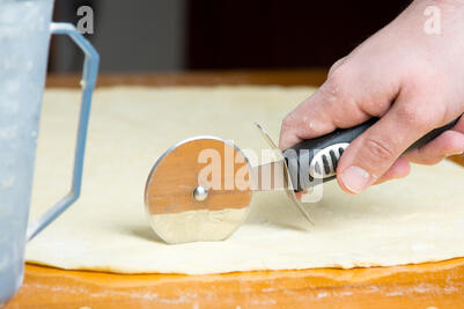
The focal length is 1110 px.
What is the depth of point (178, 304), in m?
0.63
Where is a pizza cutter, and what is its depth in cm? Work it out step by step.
Pixel: (230, 181)
Edges: (147, 206), (455, 120)
Size in pixels = √((455 - 147)² + (206 - 120)²) = 320 px
Real size ≈ 19.4 cm
Depth = focal length × real size / size in pixels = 1110 × 19.4 / 320 = 67.3 cm
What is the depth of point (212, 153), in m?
0.66
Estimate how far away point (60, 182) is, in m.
0.84
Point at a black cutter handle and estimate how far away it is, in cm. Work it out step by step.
Pixel: (329, 154)
Edges: (287, 166), (456, 119)
Size in pixels = √((456 - 287)² + (166 - 119)²) = 175 px
Real size ≈ 11.0 cm
Depth = focal length × real size / size in pixels = 1110 × 11.0 / 175 = 69.8 cm
